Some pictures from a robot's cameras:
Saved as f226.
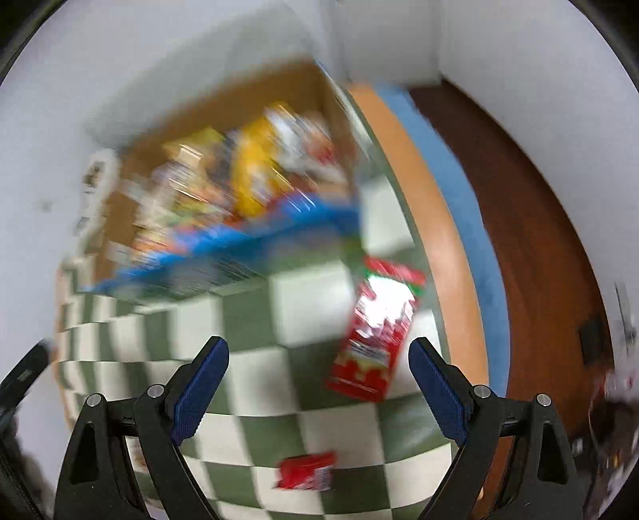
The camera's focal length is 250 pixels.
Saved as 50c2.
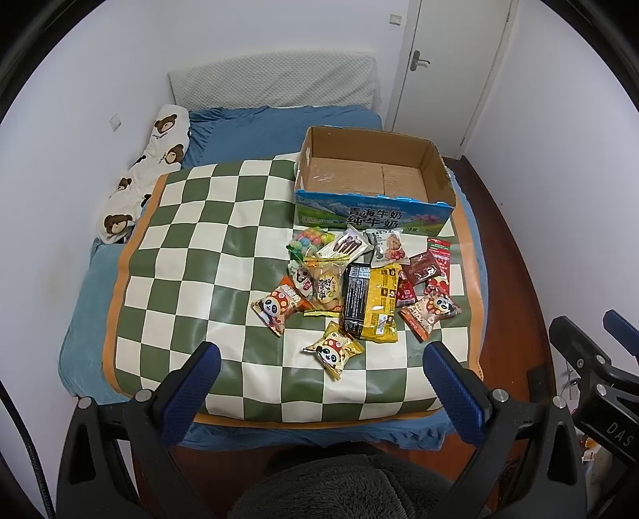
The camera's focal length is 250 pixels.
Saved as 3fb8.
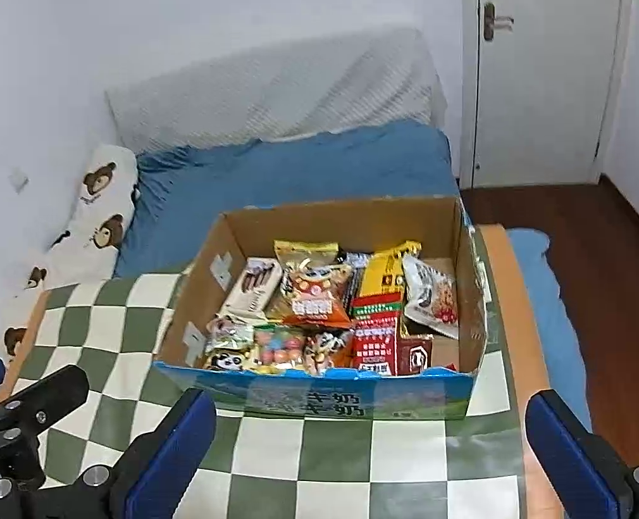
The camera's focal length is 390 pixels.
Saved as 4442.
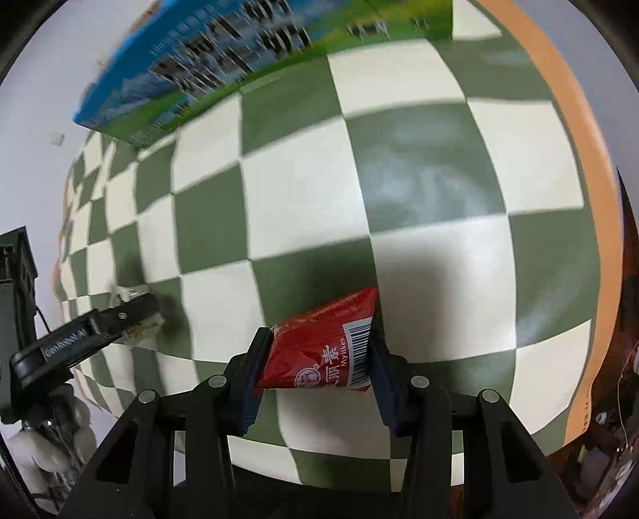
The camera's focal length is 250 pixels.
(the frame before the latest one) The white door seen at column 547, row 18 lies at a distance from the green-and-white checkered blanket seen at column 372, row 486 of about 187.0 cm.
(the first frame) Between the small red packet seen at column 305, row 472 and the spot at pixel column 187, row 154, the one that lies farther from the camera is the spot at pixel column 187, row 154.
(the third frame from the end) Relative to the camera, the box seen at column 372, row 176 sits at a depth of 60.4 cm.
